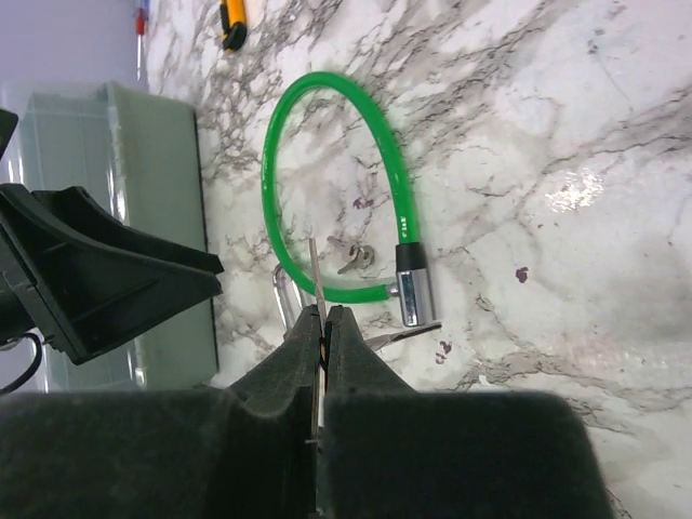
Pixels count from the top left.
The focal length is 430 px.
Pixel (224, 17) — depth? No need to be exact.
approx. 46cm

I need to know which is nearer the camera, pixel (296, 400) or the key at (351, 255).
pixel (296, 400)

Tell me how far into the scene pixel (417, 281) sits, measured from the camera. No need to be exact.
approx. 29cm

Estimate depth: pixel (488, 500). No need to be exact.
approx. 3cm

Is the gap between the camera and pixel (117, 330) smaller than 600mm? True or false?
true

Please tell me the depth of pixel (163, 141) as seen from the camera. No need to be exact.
approx. 56cm

